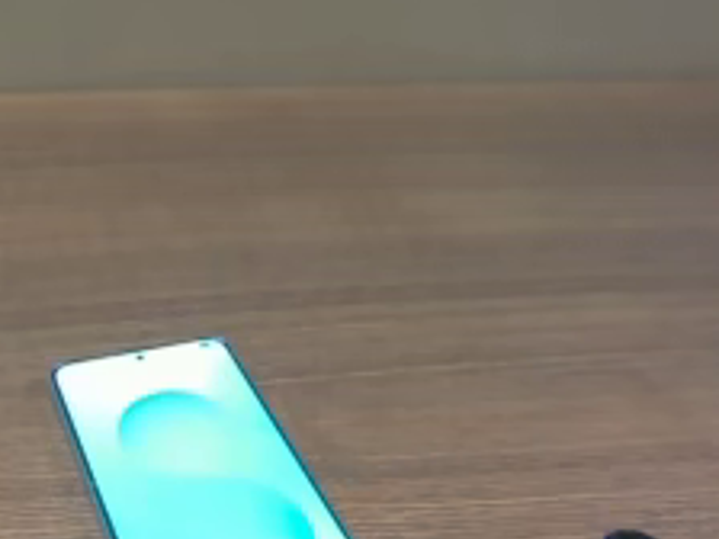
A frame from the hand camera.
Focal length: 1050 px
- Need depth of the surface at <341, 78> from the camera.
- 0.654 m
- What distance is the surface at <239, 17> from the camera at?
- 0.611 m
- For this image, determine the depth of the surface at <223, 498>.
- 0.331 m
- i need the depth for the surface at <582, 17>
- 0.682 m
